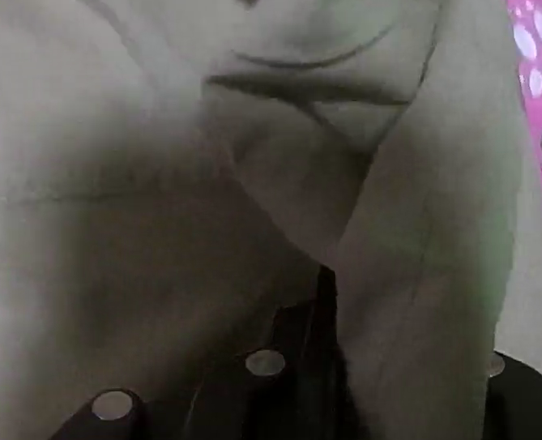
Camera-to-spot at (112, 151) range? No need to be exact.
13 cm

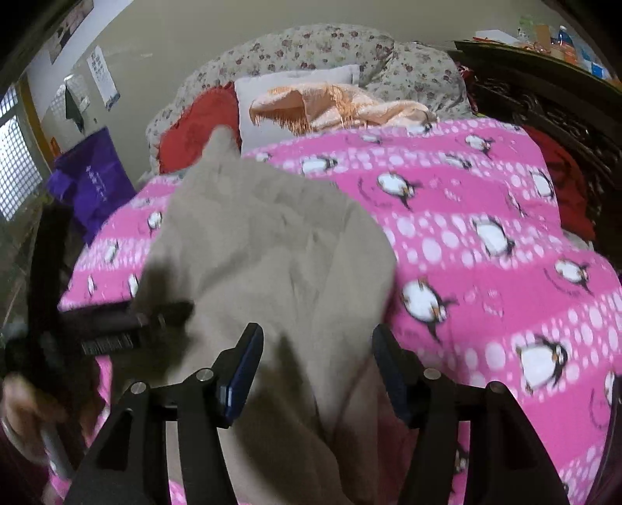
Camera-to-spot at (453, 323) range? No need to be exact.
17 cm

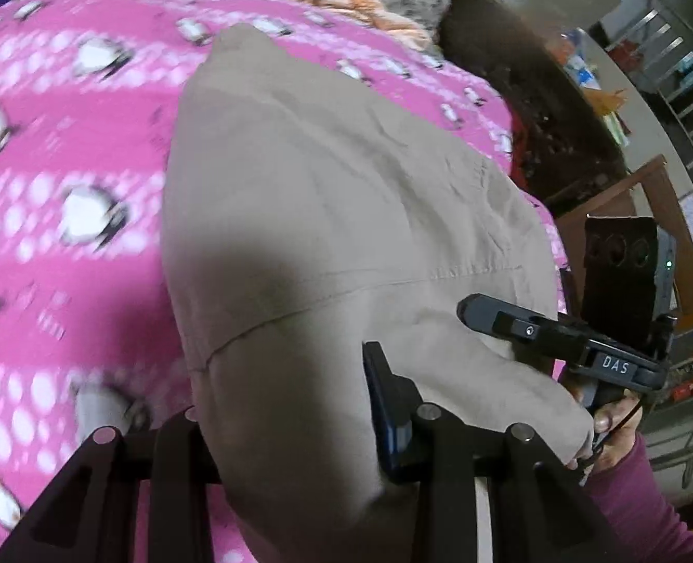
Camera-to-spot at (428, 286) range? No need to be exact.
16 cm

